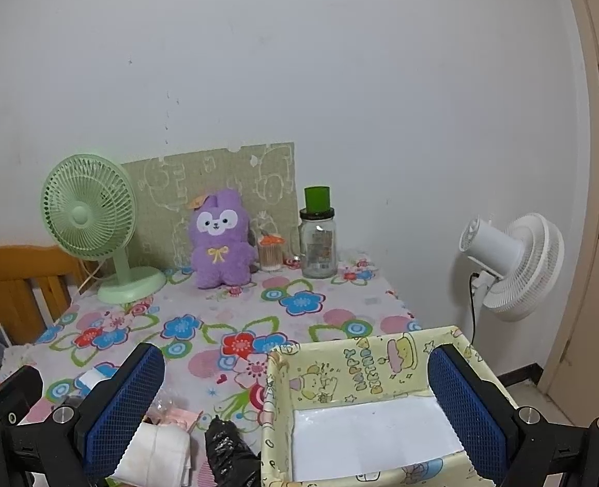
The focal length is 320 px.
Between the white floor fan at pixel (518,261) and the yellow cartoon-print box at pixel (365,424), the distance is 61 centimeters.
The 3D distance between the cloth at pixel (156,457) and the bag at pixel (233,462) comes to 8 centimeters.
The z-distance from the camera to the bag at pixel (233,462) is 22 centimeters.
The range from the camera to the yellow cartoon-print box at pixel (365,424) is 29 centimeters.
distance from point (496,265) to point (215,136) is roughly 75 centimeters
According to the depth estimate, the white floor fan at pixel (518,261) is 65 centimeters from the camera.
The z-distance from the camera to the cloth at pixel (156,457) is 23 centimeters.
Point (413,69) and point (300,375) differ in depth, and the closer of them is point (300,375).
